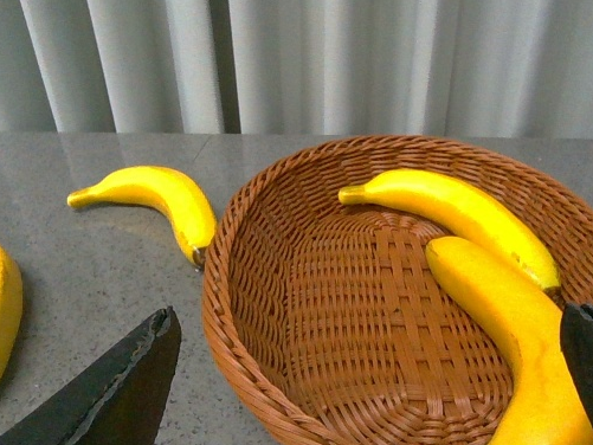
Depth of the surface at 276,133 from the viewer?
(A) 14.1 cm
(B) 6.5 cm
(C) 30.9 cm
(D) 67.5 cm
(D) 67.5 cm
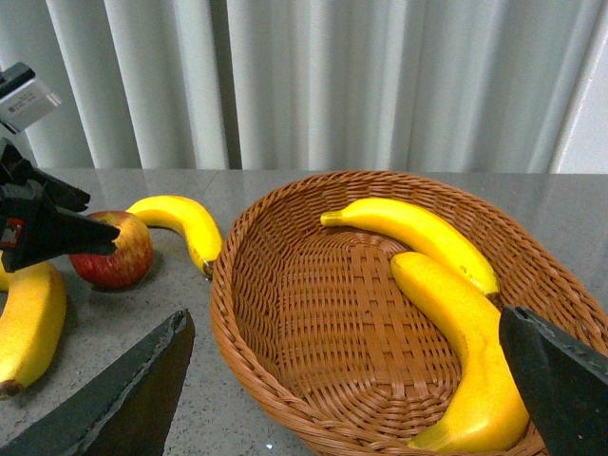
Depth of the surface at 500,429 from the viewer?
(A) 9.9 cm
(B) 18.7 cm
(B) 18.7 cm
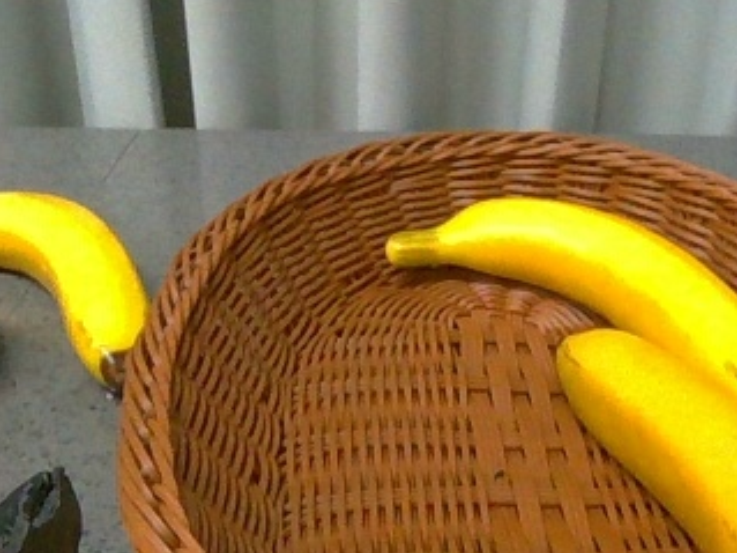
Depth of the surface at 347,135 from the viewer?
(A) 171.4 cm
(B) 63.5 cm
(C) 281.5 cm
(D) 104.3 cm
(B) 63.5 cm
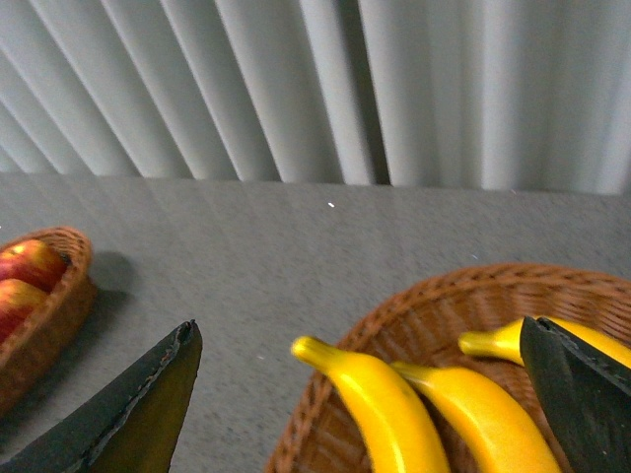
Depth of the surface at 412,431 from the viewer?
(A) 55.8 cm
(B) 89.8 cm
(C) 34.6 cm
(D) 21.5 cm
(D) 21.5 cm
